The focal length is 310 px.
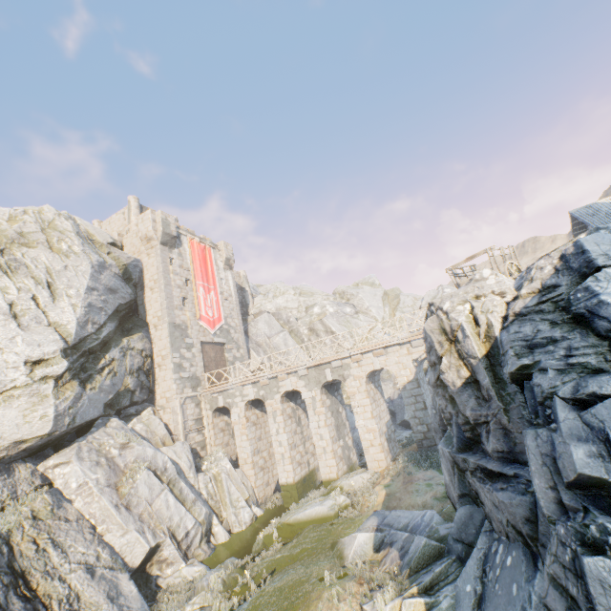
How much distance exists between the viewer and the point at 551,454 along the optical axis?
17.1 feet

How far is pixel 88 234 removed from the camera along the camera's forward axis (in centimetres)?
2331

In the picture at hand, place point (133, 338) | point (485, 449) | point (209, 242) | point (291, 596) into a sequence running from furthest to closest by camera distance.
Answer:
point (209, 242) > point (133, 338) > point (291, 596) > point (485, 449)

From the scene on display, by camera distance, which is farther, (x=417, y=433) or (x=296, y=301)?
(x=296, y=301)

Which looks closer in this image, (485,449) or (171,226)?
(485,449)

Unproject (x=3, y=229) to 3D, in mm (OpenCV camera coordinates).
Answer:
(-17216, -4324, 17406)

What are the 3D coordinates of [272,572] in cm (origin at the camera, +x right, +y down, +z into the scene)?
(-121, 981, 1123)

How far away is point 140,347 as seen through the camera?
2144 centimetres

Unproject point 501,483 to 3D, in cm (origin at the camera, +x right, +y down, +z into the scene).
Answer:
(451, 409, 702)

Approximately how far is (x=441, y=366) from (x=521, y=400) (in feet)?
8.63

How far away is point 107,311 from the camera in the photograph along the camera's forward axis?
18938 millimetres

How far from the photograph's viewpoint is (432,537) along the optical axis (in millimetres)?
9641

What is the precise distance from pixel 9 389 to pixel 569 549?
19.2 meters

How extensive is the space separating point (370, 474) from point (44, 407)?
53.7 feet

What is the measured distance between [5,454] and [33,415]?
165 cm

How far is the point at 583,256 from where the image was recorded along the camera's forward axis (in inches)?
243

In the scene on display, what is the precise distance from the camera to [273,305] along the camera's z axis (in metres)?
39.3

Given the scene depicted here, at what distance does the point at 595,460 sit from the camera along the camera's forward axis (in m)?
4.59

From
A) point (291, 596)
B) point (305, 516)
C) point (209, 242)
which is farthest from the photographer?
point (209, 242)

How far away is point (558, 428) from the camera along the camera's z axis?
5.08 meters

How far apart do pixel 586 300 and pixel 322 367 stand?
1492 centimetres

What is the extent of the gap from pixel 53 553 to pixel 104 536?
193 centimetres

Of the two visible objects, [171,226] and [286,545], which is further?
[171,226]
